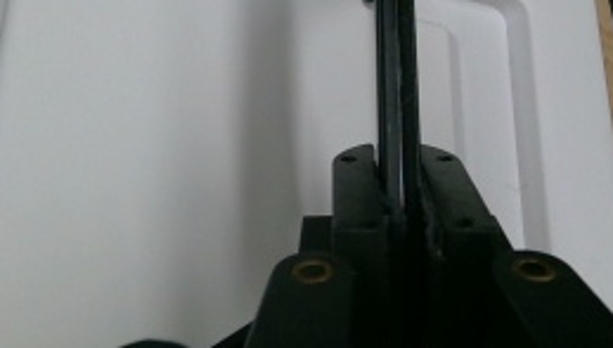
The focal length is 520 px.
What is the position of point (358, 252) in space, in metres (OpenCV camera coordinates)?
(0.008, 0.012, 0.077)

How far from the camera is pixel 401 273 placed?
0.284 ft

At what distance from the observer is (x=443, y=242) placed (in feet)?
0.246

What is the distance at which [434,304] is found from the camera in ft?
0.253

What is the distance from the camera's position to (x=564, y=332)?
0.187 feet

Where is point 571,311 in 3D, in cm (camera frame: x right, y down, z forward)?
(3.2, 1.7, 6.0)

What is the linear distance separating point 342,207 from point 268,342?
30 mm

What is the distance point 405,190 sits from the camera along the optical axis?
89 millimetres

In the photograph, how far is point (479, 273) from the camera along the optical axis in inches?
2.96

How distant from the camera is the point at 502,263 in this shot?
2.76 inches

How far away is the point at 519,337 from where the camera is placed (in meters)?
0.061

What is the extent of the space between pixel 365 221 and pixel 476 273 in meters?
0.018
